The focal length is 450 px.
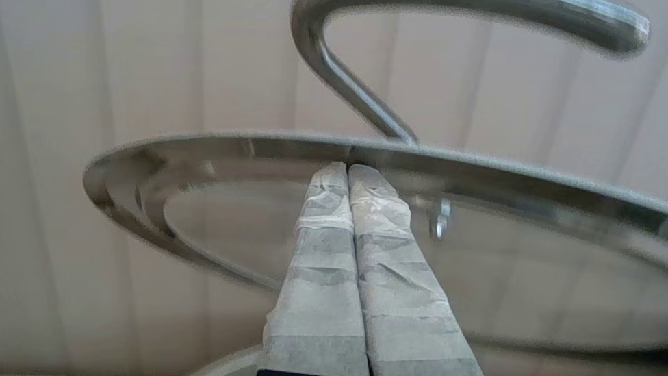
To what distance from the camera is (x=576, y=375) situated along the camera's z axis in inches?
20.34

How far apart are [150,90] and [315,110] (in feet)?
0.438

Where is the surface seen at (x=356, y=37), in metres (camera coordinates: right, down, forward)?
(0.017, -0.116, 0.351)

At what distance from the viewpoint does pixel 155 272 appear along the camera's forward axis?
419 millimetres

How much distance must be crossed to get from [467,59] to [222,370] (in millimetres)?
322

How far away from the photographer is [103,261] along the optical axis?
41.0 cm

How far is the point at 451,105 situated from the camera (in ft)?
1.245

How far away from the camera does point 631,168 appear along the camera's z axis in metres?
0.419

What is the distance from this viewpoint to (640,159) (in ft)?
1.362

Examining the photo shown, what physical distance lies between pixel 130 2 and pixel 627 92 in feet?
1.326

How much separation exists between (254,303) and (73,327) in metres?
0.187

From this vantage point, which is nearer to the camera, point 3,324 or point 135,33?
point 135,33

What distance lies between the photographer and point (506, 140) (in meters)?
0.397

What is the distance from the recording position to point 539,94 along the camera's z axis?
1.257ft

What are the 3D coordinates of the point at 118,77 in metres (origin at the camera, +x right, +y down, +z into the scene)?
(-0.169, -0.087, 0.346)

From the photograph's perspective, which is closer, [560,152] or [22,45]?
[22,45]

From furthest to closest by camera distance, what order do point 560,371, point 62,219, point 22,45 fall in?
point 560,371
point 62,219
point 22,45

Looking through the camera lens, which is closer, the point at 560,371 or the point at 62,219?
the point at 62,219

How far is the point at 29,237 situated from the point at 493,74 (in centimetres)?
43.1

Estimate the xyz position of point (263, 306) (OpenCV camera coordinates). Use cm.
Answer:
(-7.0, 11.9, 44.2)

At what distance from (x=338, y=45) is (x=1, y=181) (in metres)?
0.309

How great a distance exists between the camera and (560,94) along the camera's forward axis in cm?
38.5

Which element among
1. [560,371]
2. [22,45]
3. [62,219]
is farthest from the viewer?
[560,371]
